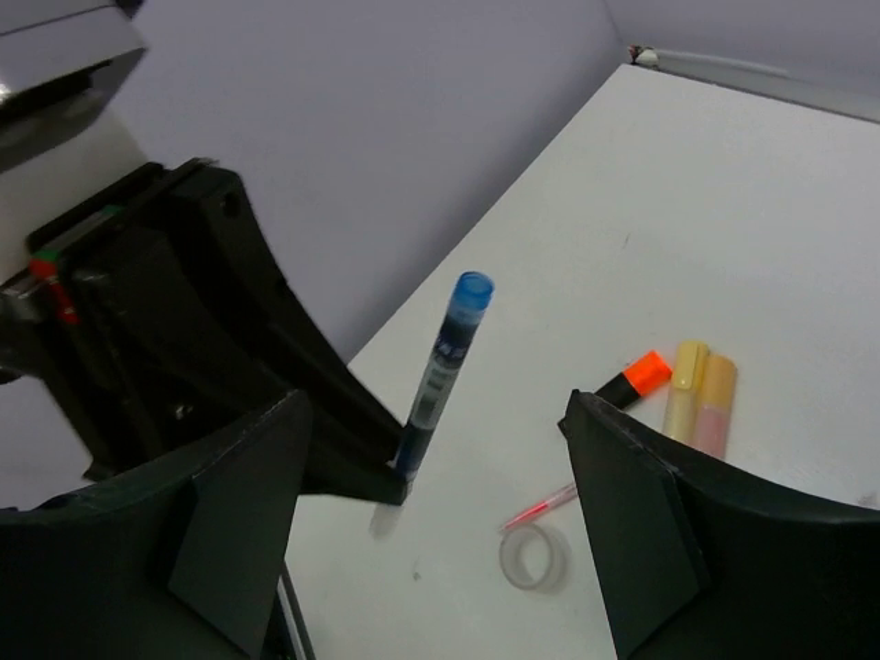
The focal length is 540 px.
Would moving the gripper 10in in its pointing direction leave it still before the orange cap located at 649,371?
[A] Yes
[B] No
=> [B]
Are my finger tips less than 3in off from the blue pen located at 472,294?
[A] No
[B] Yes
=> [B]
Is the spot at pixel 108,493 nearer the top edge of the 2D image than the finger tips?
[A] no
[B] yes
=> [A]
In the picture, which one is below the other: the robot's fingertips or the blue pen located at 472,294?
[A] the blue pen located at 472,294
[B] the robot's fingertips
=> [B]
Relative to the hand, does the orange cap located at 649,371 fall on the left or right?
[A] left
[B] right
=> [B]
